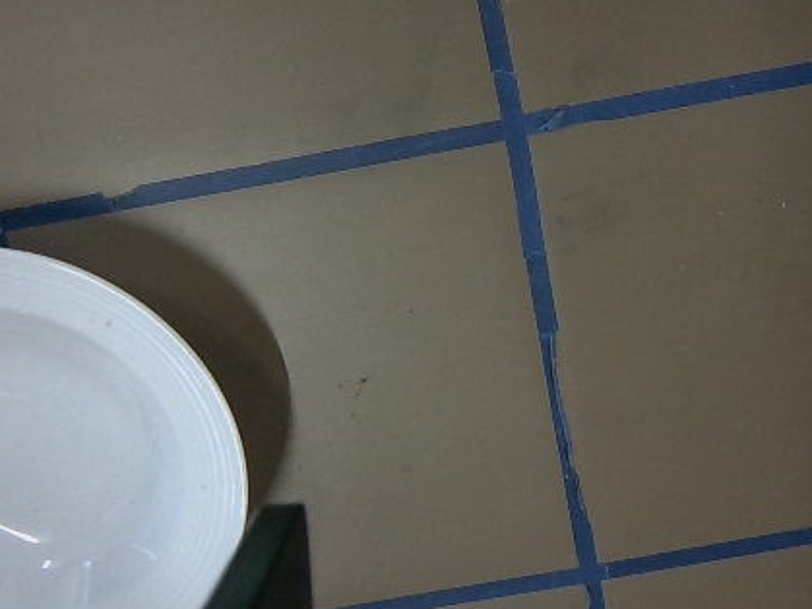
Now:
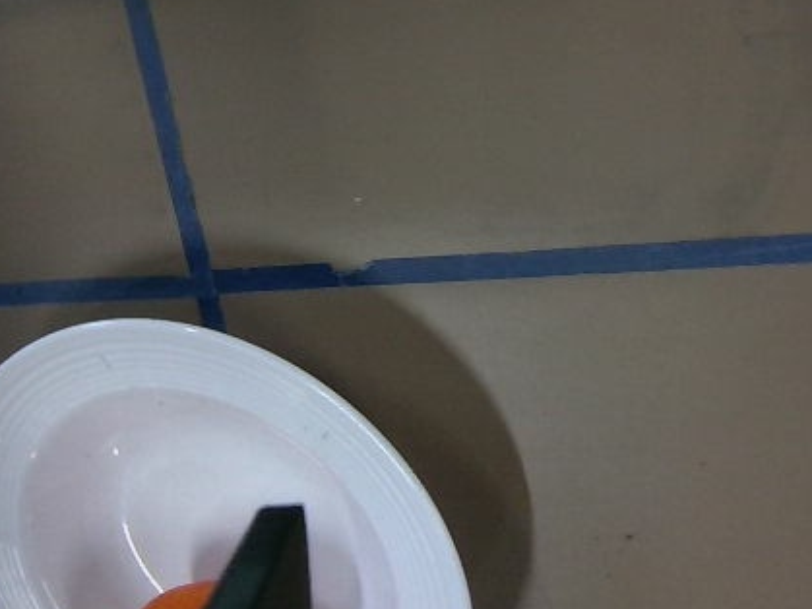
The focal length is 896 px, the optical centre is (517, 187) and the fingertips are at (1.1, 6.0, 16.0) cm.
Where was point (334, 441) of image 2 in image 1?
[115, 326]
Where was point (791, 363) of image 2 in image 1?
[463, 223]
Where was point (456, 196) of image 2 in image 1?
[201, 127]
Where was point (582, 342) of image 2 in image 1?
[311, 230]
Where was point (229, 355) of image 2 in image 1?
[19, 268]
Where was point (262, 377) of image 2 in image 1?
[49, 281]
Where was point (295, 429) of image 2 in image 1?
[81, 323]
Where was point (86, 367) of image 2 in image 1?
out of view
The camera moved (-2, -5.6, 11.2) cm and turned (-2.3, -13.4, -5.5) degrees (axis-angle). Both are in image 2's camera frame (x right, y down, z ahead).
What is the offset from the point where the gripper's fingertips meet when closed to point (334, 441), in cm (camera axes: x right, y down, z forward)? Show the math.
In image 1: (115, 326)
Lens distortion: small
Corrected for the turn = (115, 326) rotated by (2.3, 13.4, 5.5) degrees = (339, 254)
Shift in y = 254 - 441 = -187 px
Pixels from centre = 254 - 187 = 67 px
Depth = (focal length * move down - pixels from centre * move ahead) / shift = (896 * (-5.6) - 67 * 11.2) / (-187) = (-5017.6 - 750.4) / (-187) = -5768 / (-187) = 30.8 cm
Right of the camera = (x - centre x) * depth / focal length = (334 - 517) * 30.8 / 896 = -6.3 cm
Down from the camera = (y - centre y) * depth / focal length = (441 - 187) * 30.8 / 896 = 8.7 cm
Offset = (right, down, depth) - fingertips = (-6.3, 8.7, 30.8) - (1.1, 6.0, 16.0) = (-7.4, 2.7, 14.8) cm
Is that point where the fingertips would close? no
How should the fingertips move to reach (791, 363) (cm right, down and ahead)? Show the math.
In image 1: (463, 223)
Lens distortion: small
Corrected for the turn = (463, 223) rotated by (2.3, 13.4, 5.5) degrees = (672, 192)
Shift in y = 192 - 363 = -171 px
Pixels from centre = 192 - 187 = 5 px
Depth = (focal length * move down - pixels from centre * move ahead) / shift = (896 * (-5.6) - 5 * 11.2) / (-171) = (-5017.6 - 56) / (-171) = -5073.6 / (-171) = 29.7 cm
Right of the camera = (x - centre x) * depth / focal length = (791 - 517) * 29.7 / 896 = 9.1 cm
Down from the camera = (y - centre y) * depth / focal length = (363 - 187) * 29.7 / 896 = 5.8 cm
Offset = (right, down, depth) - fingertips = (9.1, 5.8, 29.7) - (1.1, 6.0, 16.0) = (8.0, -0.2, 13.7) cm
Is that point where the fingertips would close? no
